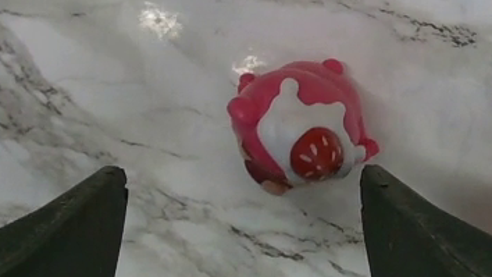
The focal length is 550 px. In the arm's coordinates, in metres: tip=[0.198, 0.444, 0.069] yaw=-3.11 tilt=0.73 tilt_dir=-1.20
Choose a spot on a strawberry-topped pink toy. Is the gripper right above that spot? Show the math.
Strawberry-topped pink toy: pixel (295, 113)
Going straight down, the gripper lands at: (248, 174)
Gap right in the picture ≈ 0.016 m
Gap up in the picture ≈ 0.020 m
Picture right, in the arm's axes = (cos(yaw), sin(yaw)) = (cos(-3.11), sin(-3.11)) = (-1.000, -0.032)
Picture up, in the arm's axes = (-sin(yaw), cos(yaw)) = (0.032, -1.000)
Move = gap right × picture right + gap up × picture up = 0.016 × (-1.000, -0.032) + 0.020 × (0.032, -1.000) = (-0.015, -0.021) m
New position = tip + move = (0.198, 0.444) + (-0.015, -0.021) = (0.183, 0.423) m
Length of the move = √((-0.015)² + (-0.021)²) = 0.026 m
Lined up (within 0.02 m)? 0.026 ≥ 0.02, so no
